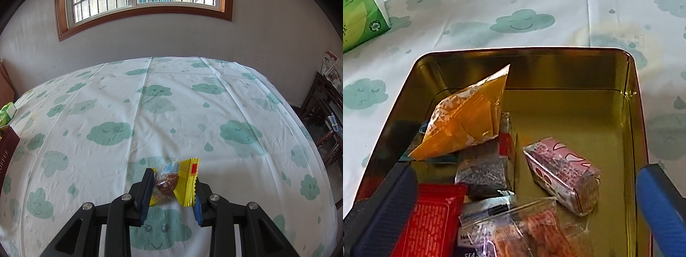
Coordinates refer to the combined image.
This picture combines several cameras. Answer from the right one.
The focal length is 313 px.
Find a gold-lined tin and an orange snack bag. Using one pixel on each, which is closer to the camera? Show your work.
Gold-lined tin: at (579, 65), depth ≈ 24.2 cm
Orange snack bag: at (468, 116), depth ≈ 19.8 cm
Depths: 19.8 < 24.2
Closer to the camera: orange snack bag
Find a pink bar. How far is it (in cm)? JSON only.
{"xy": [562, 174], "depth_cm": 17.8}
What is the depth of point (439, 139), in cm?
19.7
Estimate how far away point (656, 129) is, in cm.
23.2
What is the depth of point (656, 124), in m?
0.235
